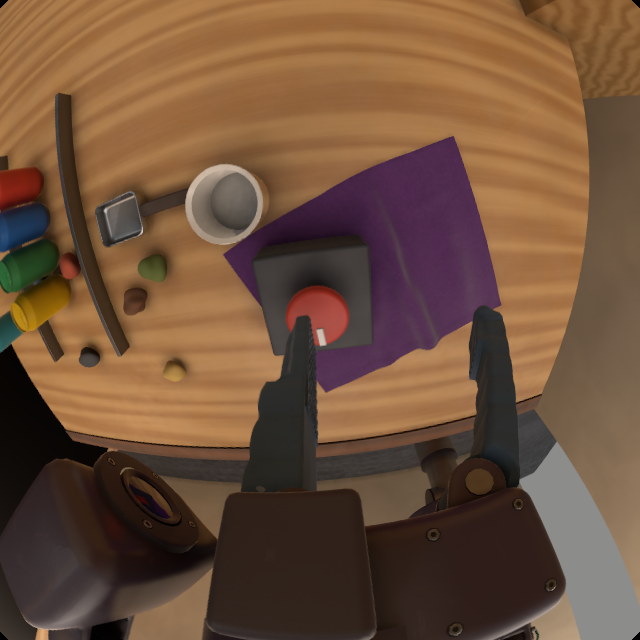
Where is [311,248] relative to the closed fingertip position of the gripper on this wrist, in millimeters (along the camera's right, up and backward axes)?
(-3, 77, -38)

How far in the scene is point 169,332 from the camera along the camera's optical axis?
333 millimetres

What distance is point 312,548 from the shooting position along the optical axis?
39 millimetres

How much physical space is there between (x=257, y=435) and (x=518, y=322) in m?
0.416

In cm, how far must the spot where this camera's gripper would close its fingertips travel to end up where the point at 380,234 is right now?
14.1

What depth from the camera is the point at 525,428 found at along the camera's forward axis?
5.951 feet

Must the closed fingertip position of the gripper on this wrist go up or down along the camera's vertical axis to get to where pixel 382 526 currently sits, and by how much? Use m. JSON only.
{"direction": "down", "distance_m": 0.046}

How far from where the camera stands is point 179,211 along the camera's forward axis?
26.1 centimetres

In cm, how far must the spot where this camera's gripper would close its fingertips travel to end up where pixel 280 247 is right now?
11.1

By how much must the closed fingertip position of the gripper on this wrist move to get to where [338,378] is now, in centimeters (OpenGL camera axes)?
(3.1, -7.1, -17.0)

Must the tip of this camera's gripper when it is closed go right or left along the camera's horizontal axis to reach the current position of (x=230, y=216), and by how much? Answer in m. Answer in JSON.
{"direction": "left", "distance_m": 0.092}

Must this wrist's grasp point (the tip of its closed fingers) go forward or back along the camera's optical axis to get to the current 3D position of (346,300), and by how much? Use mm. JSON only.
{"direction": "forward", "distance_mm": 56}

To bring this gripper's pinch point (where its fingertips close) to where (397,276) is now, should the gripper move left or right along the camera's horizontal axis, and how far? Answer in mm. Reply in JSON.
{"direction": "right", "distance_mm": 93}

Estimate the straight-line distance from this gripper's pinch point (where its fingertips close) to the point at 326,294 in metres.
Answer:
0.040

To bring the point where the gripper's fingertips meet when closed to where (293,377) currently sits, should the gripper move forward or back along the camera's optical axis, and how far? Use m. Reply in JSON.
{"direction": "back", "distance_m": 0.072}

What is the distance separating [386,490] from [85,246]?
87.65 inches

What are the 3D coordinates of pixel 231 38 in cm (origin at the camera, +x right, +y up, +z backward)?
(-9.6, 30.7, -16.6)

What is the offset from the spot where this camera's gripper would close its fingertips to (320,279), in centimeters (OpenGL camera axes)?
(0.5, 4.9, -4.5)

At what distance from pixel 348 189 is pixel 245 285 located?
0.158 metres

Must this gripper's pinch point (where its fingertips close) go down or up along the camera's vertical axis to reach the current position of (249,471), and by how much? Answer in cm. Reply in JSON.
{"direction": "down", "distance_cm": 4.3}
